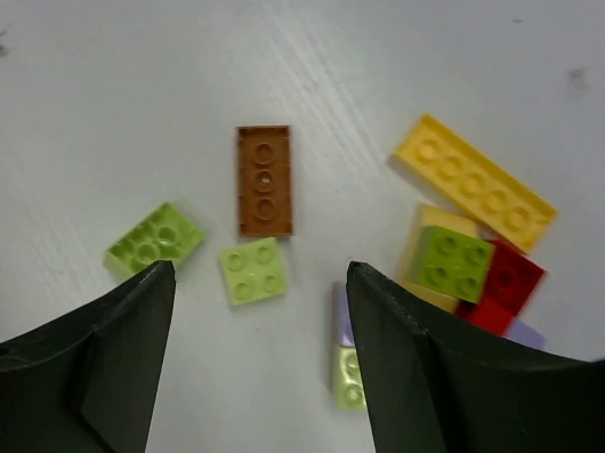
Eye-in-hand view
1. Is the lime green brick located at (167, 235) to the right or left of the gripper in the image?
Left
2. For a robot that picked up the brown brick located at (264, 146), which way would it carry it to reach the lime green brick located at (167, 235), left or right in the frame?
Left
3. To bring the brown brick located at (264, 146) over to the lime green brick located at (167, 235), does the robot need to move it down or up in the image?
Down
